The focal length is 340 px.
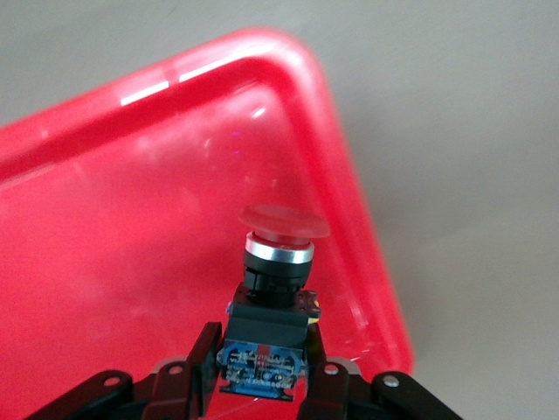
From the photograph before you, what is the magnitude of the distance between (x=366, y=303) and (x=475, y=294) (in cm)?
9.5

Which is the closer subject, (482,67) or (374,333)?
(482,67)

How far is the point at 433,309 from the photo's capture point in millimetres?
262

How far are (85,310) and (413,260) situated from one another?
0.765 feet

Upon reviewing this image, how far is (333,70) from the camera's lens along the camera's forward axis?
20.7 cm

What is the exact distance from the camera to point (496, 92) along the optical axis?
222mm

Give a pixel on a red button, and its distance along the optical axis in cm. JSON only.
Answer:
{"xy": [272, 290], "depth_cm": 13.9}

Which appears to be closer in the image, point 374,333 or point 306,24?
point 306,24

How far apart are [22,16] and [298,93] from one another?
15.3 cm

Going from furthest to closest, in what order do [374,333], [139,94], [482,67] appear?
1. [374,333]
2. [482,67]
3. [139,94]

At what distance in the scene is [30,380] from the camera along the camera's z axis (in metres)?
0.237

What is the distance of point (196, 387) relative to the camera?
11.9 centimetres

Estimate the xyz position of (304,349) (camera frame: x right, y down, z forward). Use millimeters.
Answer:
(9, 55, 138)

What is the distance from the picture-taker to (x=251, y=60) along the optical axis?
6.90 inches

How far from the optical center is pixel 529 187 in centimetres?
24.4

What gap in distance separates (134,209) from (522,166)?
0.267 m

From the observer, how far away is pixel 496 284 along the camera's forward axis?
0.263 metres

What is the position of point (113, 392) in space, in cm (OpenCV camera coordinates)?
(-5.1, 5.4, 10.2)
